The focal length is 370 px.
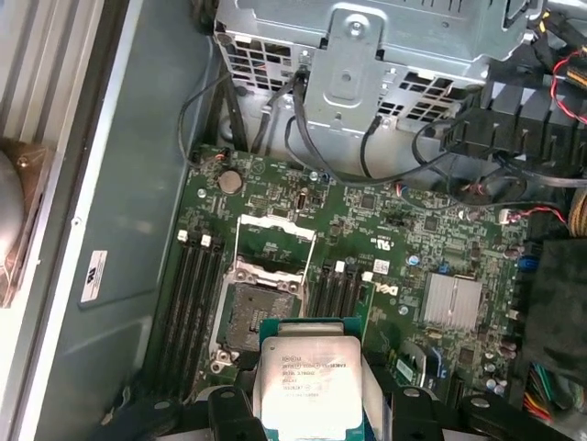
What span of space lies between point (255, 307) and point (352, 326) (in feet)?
0.535

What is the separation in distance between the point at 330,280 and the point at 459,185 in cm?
14.5

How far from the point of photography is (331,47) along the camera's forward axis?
0.248m

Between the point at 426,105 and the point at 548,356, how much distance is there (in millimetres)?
210

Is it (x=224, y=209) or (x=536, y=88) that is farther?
(x=224, y=209)

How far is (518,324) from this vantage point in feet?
1.015

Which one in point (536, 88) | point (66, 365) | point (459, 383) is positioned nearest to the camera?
point (66, 365)

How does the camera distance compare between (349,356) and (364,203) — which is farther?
(364,203)

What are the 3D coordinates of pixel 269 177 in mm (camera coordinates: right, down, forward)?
(-20, -42, 326)

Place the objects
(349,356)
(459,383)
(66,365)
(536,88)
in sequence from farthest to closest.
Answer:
1. (459,383)
2. (536,88)
3. (66,365)
4. (349,356)

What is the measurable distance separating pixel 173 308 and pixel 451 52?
11.52 inches

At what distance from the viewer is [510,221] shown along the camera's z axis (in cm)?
32.0

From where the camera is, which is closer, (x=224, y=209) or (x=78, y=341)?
(x=78, y=341)

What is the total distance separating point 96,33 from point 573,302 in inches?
13.17

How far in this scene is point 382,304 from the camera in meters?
0.317

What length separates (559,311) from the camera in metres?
0.257

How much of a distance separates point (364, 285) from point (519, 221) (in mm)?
151

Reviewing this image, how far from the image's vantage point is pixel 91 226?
19.9 cm

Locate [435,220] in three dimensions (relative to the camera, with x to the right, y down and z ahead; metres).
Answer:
(0.127, -0.004, 0.321)

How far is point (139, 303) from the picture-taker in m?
0.286

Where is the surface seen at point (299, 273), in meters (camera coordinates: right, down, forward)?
(0.007, 0.042, 0.317)

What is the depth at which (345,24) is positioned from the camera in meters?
0.249

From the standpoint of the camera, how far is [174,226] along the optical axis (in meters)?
0.322
